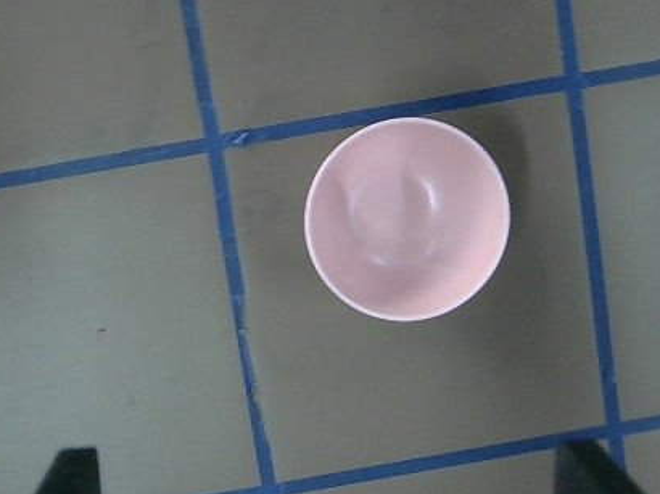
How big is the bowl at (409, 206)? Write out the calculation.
Actual size ≈ 11.9 cm
Edges: (305, 219), (509, 219)
Apparent size = 509 − 305 = 204 px
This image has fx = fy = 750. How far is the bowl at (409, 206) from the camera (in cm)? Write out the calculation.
Distance = focal length × actual size ÷ apparent size = 750 × 11.9 ÷ 204 = 43.8 cm
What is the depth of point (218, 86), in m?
0.478
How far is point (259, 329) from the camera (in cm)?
49.4
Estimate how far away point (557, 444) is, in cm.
50.5
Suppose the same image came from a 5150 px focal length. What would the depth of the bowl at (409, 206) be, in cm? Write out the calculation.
Distance = focal length × actual size ÷ apparent size = 5150 × 11.9 ÷ 204 = 300.4 cm
